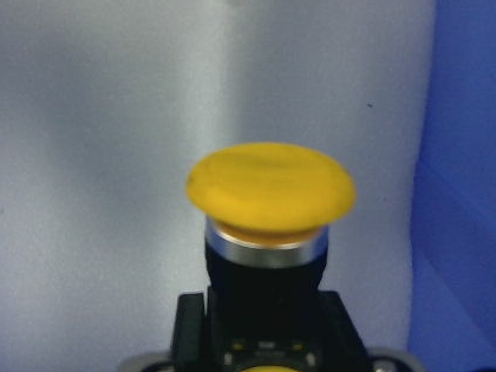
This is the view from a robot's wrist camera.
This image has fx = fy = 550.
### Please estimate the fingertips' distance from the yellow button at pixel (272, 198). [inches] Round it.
Approximately 2 inches.

